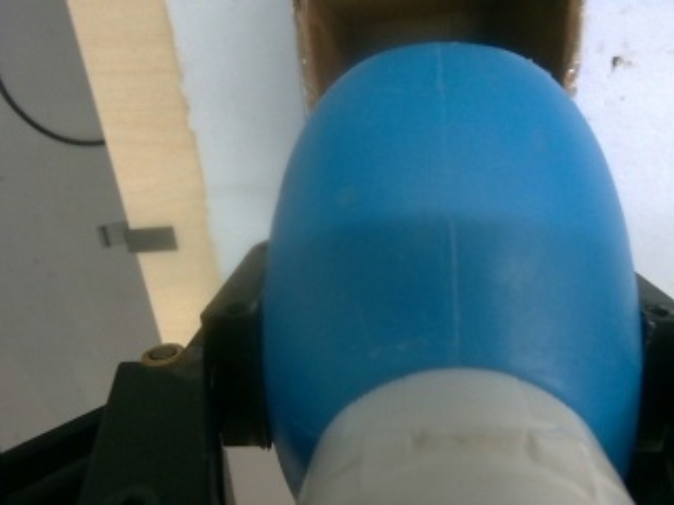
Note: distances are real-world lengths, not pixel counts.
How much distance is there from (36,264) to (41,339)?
0.20 metres

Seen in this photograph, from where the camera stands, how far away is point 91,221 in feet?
3.42

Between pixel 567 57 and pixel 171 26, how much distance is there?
0.922 ft

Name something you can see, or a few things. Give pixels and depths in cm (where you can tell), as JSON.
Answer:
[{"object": "box", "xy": [327, 41]}, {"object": "blue bottle", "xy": [447, 285], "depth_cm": 6.4}]

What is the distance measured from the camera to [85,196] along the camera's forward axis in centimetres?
102.3

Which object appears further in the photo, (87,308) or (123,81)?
(87,308)

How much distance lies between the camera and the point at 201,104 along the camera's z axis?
1.127ft

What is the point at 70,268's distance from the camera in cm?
108.7

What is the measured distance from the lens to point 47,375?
119.7 cm

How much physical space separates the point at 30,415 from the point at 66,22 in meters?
0.97

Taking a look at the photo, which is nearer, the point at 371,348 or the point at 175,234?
the point at 371,348

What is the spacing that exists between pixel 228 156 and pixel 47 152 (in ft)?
2.76

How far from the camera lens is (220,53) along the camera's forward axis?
330mm

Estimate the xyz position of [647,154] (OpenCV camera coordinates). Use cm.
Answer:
(22.3, -7.0, 30.7)

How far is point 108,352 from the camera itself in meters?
1.16

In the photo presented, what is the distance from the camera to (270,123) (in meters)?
0.34

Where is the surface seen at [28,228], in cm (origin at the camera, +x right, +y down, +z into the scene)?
(-67.9, -5.4, 106.5)

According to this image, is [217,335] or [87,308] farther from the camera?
[87,308]
